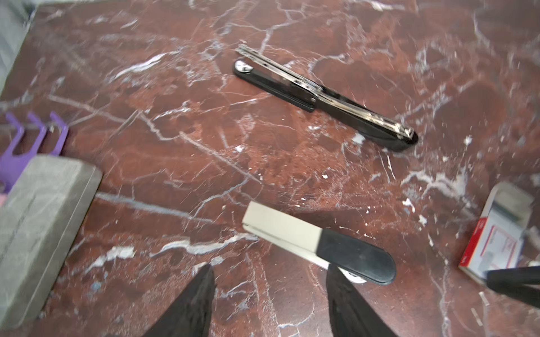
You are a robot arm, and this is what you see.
- In a camera frame with z pointing forward, is the z-offset from the black stapler at pixel (324,96) to the grey stapler at pixel (318,243) negative or positive?
[A] positive
[B] negative
- B
- Suppose a leash fixed at the camera lets a toy go as far as the grey stapler at pixel (318,243) at most. Could the toy get to the black stapler at pixel (324,96)?
[A] no
[B] yes
- A
